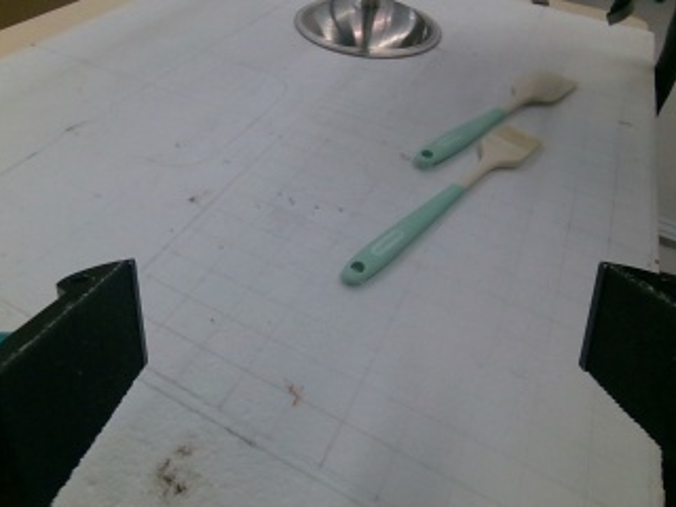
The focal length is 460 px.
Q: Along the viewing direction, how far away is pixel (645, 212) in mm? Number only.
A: 303
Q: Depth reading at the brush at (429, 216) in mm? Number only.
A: 274
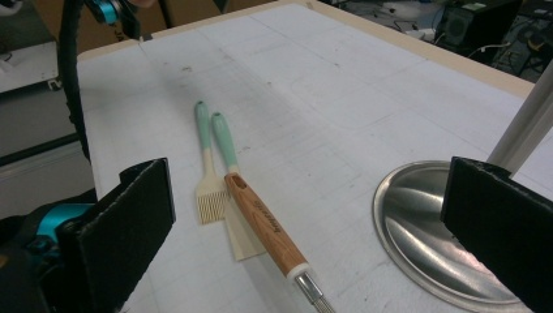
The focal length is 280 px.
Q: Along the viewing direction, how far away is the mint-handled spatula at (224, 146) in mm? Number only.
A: 331
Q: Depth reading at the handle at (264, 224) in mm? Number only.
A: 227
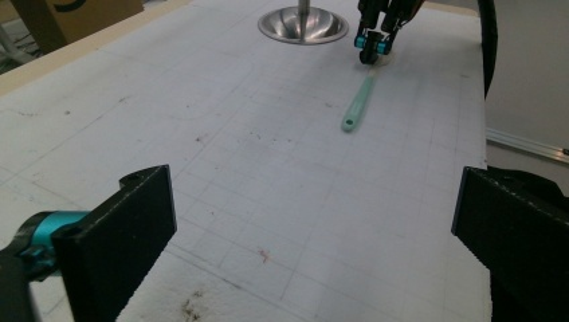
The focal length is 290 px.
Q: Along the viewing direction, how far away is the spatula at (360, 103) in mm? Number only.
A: 327
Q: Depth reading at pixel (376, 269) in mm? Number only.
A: 199
